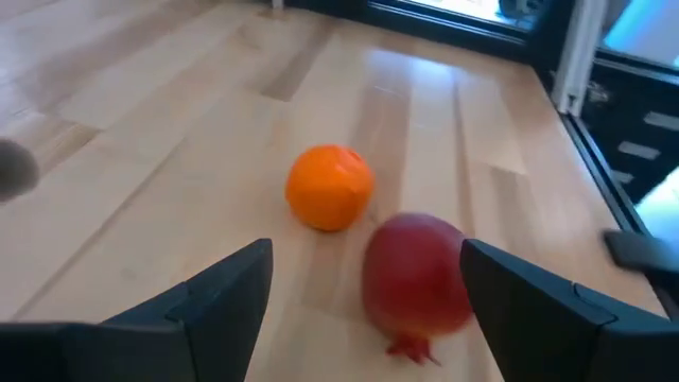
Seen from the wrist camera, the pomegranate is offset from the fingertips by 16 millimeters to the right.
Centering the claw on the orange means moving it 16 millimeters to the left and 4 millimeters up.
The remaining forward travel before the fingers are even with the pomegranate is 6 millimeters.
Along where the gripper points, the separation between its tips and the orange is 52 millimeters.
